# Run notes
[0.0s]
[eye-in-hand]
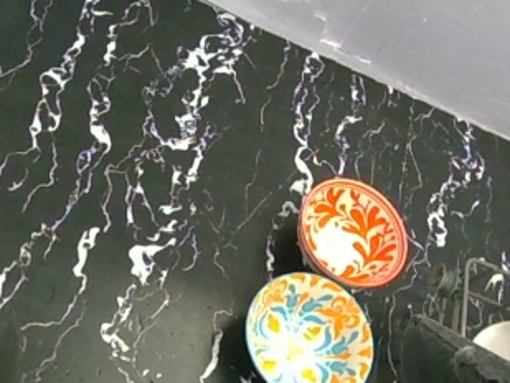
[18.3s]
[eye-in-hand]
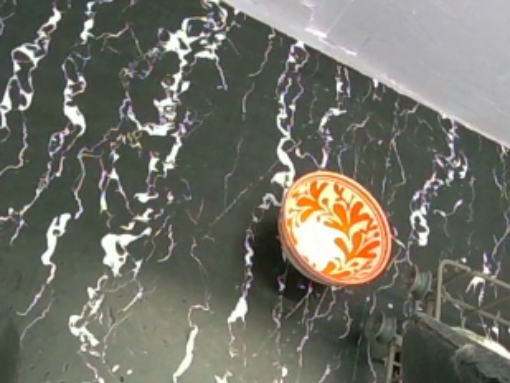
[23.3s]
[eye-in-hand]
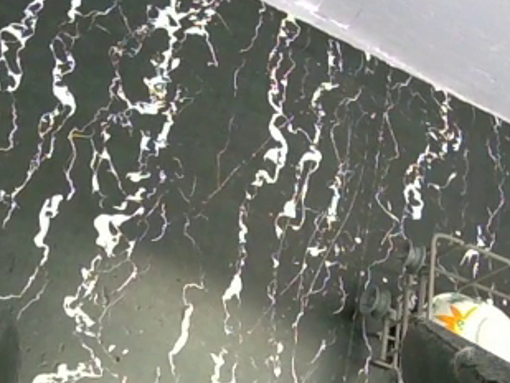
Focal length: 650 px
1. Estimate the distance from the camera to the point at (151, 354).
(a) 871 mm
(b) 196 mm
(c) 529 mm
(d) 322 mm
c
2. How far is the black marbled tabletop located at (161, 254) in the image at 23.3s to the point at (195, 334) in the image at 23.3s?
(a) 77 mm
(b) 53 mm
a
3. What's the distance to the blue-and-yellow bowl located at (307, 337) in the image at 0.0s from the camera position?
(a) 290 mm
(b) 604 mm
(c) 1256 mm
b
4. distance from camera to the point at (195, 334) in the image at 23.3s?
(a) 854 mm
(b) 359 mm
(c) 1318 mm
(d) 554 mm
d
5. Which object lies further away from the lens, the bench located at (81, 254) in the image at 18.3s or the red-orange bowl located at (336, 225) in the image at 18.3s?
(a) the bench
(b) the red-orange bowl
b
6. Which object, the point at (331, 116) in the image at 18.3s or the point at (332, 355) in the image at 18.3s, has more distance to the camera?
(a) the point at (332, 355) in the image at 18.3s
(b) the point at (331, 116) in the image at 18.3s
b
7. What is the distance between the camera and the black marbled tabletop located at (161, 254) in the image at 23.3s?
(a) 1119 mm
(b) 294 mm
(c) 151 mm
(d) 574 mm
d
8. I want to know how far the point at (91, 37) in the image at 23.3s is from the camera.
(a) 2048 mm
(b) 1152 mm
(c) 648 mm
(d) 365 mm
c
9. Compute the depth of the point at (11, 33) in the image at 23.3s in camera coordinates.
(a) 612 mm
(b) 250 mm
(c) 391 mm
a
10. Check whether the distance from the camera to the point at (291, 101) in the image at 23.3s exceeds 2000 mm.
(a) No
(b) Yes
a
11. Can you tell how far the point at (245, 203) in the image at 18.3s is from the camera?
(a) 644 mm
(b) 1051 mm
a
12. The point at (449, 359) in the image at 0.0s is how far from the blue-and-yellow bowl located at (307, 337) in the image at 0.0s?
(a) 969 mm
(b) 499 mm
b
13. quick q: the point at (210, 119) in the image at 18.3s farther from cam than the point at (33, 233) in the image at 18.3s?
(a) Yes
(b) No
a
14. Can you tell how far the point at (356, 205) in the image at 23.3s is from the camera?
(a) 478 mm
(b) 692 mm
b
